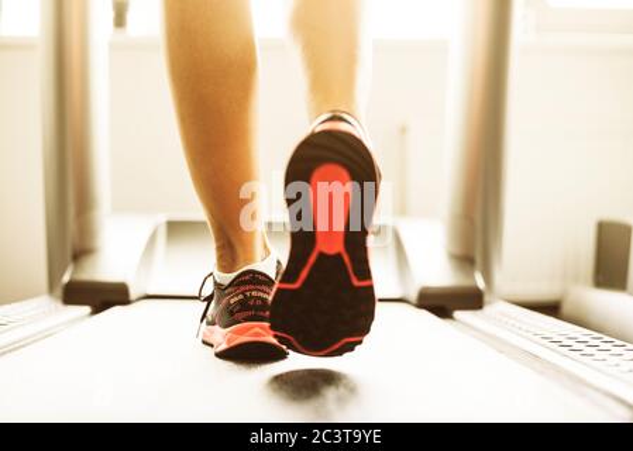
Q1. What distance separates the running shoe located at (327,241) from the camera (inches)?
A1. Depth: 33.6in.

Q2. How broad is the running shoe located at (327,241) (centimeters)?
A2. Close to 8.2cm.

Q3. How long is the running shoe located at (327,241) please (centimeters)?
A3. Approximately 26.0cm.

